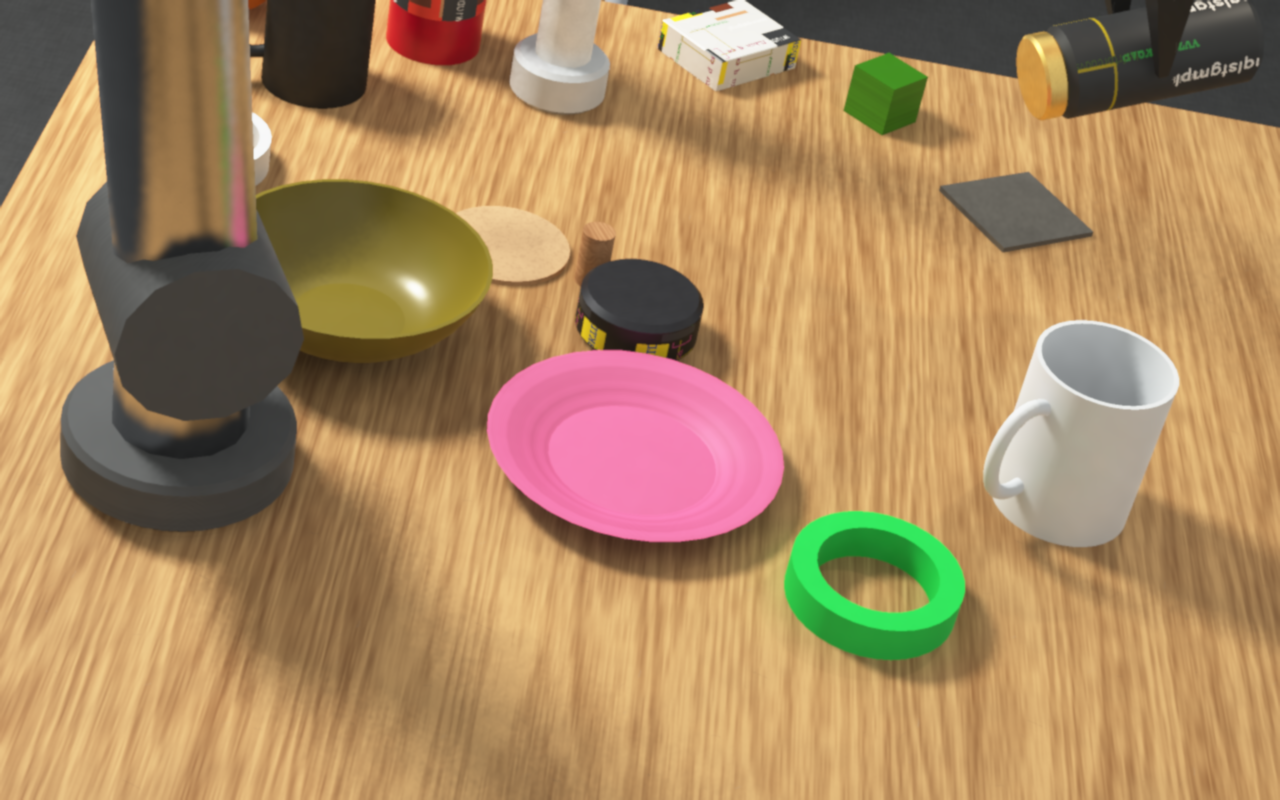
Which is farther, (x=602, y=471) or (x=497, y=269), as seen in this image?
(x=497, y=269)

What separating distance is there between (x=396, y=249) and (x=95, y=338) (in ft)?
0.716

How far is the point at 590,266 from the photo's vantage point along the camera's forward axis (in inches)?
63.52

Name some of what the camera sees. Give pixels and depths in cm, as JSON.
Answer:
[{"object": "can", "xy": [639, 309], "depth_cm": 155.5}, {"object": "cylinder", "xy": [594, 248], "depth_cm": 160.4}]

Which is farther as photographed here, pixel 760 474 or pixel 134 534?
pixel 760 474

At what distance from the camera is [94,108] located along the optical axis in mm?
1702

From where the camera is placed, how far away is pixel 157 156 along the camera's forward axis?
4.023ft

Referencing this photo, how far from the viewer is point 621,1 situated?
2.904 metres

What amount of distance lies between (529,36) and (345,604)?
64.2cm

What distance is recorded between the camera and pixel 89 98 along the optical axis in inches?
67.40

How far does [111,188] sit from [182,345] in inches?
3.71

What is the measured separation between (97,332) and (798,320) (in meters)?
0.484

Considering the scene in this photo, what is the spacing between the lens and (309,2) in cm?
169.9

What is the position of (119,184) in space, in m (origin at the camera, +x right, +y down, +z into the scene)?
(-0.281, -0.116, 1.250)

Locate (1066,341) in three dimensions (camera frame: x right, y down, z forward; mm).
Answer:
(275, -38, 1493)

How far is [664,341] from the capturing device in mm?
1550

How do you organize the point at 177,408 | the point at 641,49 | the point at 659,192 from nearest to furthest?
the point at 177,408 → the point at 659,192 → the point at 641,49

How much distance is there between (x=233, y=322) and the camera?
128.5cm
